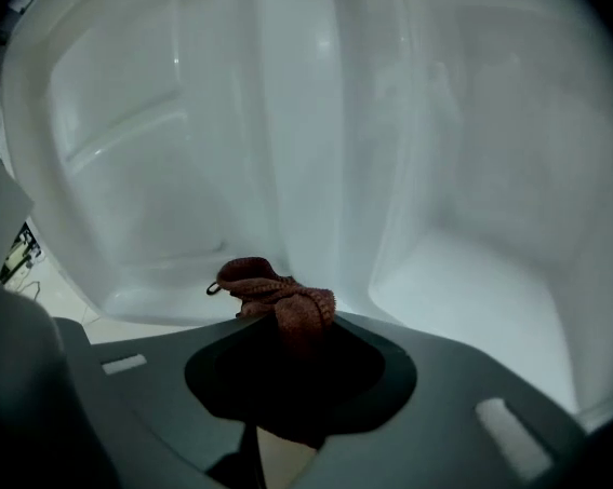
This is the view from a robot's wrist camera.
Q: How far would I have to move to get from the reddish-brown cloth seen at (277, 298) to the surface at (267, 289) in a straight line?
A: 9 mm
Q: How far would I have to move to get from the surface at (361, 338) to the surface at (254, 308) in a straight line?
A: 65 mm
Q: How far would I have to move to get from the surface at (181, 335) to the surface at (396, 362) in a straight line?
A: 91 mm
